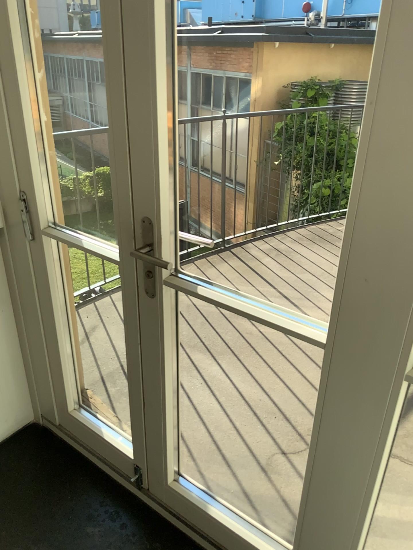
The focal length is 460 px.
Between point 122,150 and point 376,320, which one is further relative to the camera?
point 122,150

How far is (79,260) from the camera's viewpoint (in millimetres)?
2020

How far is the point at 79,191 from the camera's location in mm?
1868

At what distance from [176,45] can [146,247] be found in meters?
1.34

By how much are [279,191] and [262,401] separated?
1756 millimetres

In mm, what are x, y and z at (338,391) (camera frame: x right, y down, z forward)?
(278, 252, 976)

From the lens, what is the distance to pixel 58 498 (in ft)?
5.52

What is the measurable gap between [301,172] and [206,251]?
1196 millimetres

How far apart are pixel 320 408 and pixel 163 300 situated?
500mm

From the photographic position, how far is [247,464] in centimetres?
181

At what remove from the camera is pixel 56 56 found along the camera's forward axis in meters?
1.62

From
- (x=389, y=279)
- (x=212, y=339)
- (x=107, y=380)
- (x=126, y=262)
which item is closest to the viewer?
(x=389, y=279)

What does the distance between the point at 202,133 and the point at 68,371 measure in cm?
143

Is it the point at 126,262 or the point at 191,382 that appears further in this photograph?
the point at 191,382

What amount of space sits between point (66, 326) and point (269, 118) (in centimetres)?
198

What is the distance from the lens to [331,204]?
398 centimetres

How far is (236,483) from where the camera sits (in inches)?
68.2

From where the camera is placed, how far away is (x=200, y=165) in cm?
253

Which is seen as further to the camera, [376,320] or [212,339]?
[212,339]

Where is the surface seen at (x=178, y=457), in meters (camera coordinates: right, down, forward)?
(-0.11, 0.73, 1.81)

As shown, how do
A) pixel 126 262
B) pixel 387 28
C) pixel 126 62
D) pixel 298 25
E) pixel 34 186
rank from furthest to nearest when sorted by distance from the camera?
pixel 298 25 > pixel 34 186 > pixel 126 262 > pixel 126 62 > pixel 387 28

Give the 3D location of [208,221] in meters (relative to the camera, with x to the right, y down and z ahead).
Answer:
(0.01, -0.32, 2.77)

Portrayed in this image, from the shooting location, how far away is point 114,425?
2.01m
